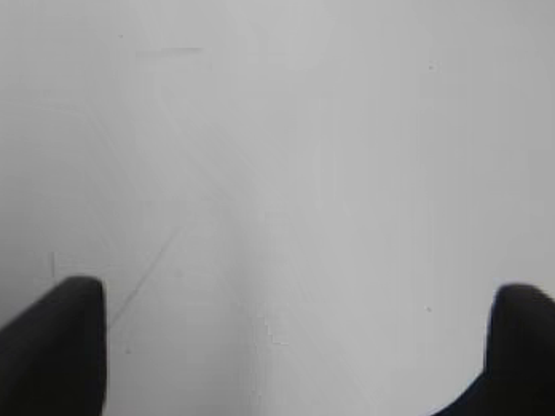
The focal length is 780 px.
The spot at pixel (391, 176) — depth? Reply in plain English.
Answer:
Approximately 0.34 m.
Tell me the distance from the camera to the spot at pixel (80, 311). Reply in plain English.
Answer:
It's about 0.11 m away.
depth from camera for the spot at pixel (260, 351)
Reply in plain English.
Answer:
Around 0.32 m.
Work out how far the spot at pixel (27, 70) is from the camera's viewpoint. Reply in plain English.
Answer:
It's roughly 0.35 m from the lens.
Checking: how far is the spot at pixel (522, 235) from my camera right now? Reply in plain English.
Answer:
Close to 0.34 m.
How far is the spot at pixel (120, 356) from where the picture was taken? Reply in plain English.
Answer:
About 0.32 m.
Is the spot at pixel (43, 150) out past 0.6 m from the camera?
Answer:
No
